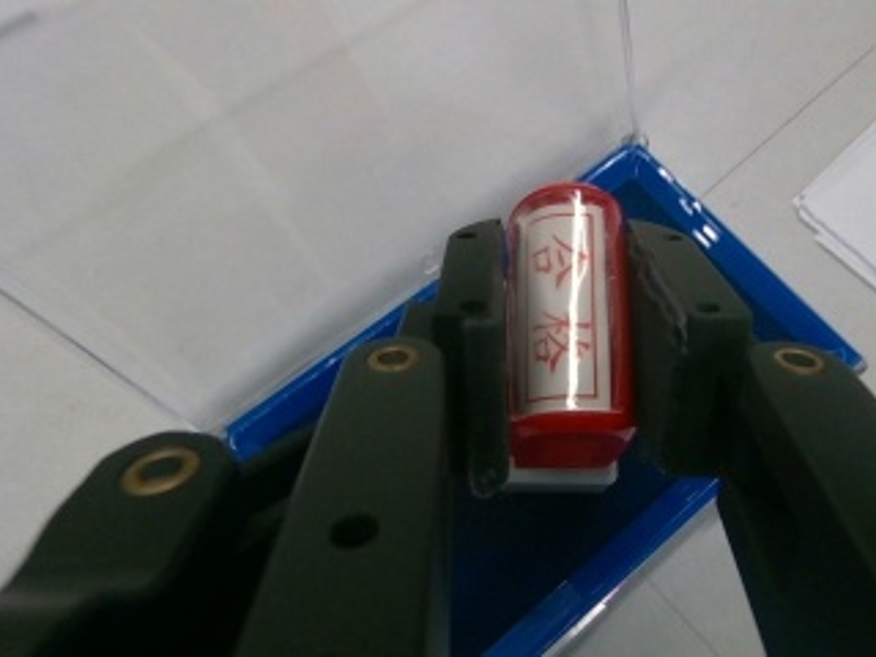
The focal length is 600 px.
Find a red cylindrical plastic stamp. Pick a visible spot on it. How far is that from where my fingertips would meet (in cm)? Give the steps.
Where the fingertips would meet: at (549, 303), depth ~ 10.8 cm
Red cylindrical plastic stamp: at (573, 417), depth ~ 9.6 cm
Forward = object depth - fingertip depth = 9.6 - 10.8 = -1.2 cm
Right of the fingertips ~ 0.3 cm
Down from the fingertips ~ 1.9 cm
Distance = sqrt(forward**2 + right**2 + down**2) = sqrt((-1.2)**2 + 0.3**2 + 1.9**2) = 2.3 cm
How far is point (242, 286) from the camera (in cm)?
16.8
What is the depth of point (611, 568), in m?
0.13
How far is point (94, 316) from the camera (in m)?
0.17
